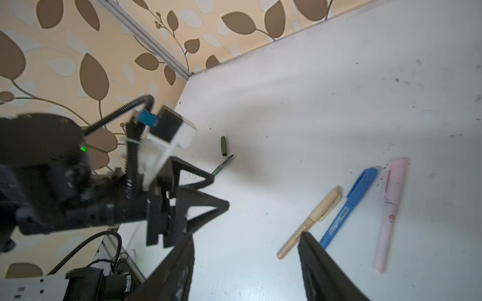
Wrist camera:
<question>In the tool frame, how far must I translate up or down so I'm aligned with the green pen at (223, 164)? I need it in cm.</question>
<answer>Down: 14.6 cm</answer>
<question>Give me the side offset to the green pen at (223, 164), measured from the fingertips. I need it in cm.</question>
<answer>Left: 5.5 cm</answer>
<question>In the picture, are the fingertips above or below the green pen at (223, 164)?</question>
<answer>Below</answer>
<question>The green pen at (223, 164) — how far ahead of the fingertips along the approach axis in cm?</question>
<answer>30.4 cm</answer>
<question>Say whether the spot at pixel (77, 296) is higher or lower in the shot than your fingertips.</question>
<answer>Lower</answer>
